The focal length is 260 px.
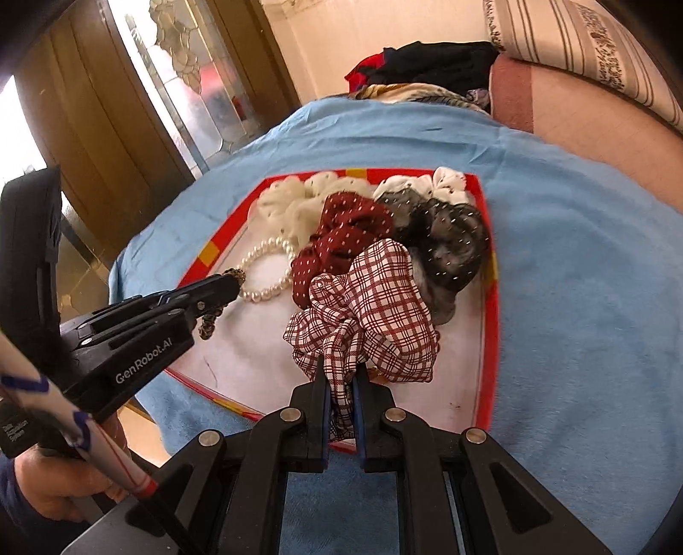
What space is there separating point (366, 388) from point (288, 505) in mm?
98

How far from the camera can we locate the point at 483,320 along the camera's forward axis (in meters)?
0.153

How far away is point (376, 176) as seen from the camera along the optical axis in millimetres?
269

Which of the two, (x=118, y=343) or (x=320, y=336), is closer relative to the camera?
(x=118, y=343)

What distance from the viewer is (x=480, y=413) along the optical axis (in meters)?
0.114

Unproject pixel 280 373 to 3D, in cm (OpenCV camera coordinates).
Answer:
(-3.9, 5.4, 17.1)

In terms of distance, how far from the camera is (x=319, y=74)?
2.823ft

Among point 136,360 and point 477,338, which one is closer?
point 136,360

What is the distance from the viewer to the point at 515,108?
347mm

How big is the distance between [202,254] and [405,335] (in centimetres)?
23.0

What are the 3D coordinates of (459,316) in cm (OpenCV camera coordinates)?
(8.3, 1.5, 16.3)

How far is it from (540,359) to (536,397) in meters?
0.028

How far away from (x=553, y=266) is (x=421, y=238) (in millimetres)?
132

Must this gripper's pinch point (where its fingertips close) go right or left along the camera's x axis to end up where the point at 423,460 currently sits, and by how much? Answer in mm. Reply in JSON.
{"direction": "right", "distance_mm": 21}

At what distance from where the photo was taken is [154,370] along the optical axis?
0.083 m

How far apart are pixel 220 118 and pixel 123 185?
442mm

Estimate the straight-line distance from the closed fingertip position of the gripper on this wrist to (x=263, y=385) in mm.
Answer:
71

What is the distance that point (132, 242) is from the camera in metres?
0.444

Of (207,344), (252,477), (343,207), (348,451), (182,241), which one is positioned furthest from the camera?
(182,241)

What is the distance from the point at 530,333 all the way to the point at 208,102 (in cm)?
111.0

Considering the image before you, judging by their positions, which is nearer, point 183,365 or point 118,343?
point 118,343

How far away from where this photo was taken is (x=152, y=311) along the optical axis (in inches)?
4.36

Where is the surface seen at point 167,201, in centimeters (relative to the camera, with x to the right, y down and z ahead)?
(-60.4, -33.2, 75.1)

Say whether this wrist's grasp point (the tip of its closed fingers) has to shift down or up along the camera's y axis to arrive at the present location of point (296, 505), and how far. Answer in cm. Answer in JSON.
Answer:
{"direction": "down", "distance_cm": 8.5}

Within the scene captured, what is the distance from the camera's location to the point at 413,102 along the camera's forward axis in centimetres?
46.9

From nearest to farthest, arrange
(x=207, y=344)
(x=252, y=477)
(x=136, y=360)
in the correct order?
(x=252, y=477) < (x=136, y=360) < (x=207, y=344)

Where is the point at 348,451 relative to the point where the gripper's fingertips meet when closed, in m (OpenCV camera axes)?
(0.005, 0.043, -0.013)
